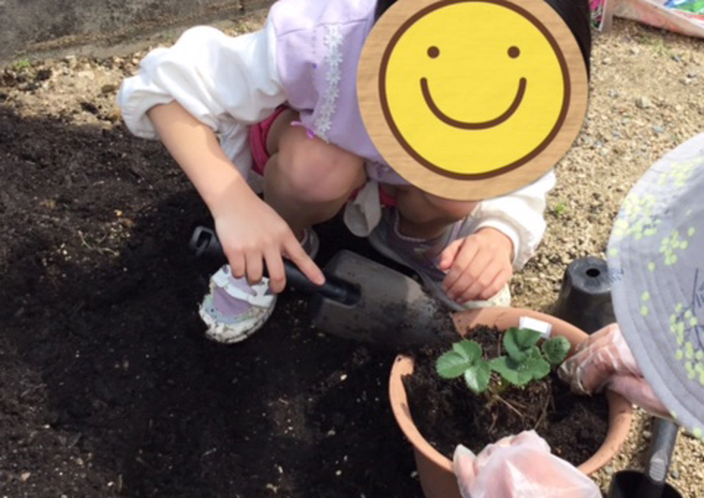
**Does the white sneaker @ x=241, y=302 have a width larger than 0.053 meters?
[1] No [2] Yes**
2

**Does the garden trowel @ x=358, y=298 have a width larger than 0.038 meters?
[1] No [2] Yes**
2

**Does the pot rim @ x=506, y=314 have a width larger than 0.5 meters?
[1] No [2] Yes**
1

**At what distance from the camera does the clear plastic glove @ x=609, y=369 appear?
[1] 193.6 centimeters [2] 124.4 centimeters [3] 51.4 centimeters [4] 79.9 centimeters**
2

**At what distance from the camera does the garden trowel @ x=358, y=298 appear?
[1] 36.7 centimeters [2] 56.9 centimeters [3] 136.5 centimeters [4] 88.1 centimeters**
3

